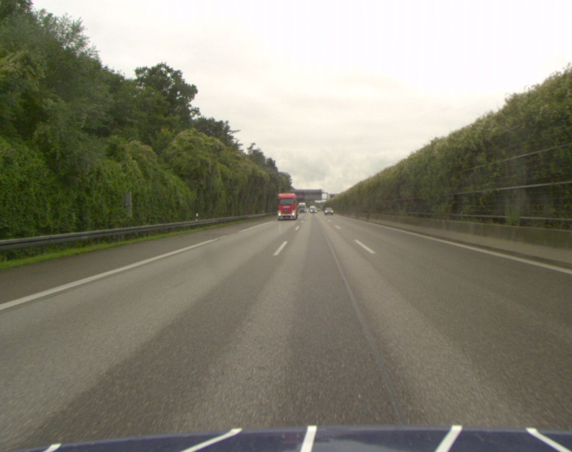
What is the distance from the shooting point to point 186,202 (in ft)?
122

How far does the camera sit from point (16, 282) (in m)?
11.3

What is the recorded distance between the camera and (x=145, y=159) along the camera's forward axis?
29.9 metres

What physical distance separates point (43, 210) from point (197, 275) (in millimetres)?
10824

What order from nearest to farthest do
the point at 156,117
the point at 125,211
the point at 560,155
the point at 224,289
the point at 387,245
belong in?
the point at 224,289 < the point at 560,155 < the point at 387,245 < the point at 125,211 < the point at 156,117

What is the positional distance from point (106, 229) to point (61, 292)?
15.2 m

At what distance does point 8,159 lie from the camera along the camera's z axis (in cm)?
1642

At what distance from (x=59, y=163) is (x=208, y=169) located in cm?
2012

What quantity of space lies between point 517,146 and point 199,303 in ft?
38.8

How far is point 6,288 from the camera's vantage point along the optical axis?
34.0ft

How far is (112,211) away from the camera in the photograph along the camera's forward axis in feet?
79.3

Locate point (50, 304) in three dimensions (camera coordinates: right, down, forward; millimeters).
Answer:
(-4364, 1446, 8363)

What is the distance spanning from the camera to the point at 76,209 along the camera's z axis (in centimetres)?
2112

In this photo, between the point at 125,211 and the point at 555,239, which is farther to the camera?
the point at 125,211

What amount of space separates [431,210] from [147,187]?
59.8ft

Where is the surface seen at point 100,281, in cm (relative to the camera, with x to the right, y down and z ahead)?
(-448, 134, 1085)

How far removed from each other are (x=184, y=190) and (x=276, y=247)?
20.6m

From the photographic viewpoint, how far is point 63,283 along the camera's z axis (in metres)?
10.9

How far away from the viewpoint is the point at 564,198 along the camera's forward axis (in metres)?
11.2

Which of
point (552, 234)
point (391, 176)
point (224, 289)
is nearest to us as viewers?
point (224, 289)

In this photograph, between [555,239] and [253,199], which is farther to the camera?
[253,199]

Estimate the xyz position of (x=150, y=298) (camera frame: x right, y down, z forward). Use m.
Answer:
(-2.59, 1.39, 8.55)
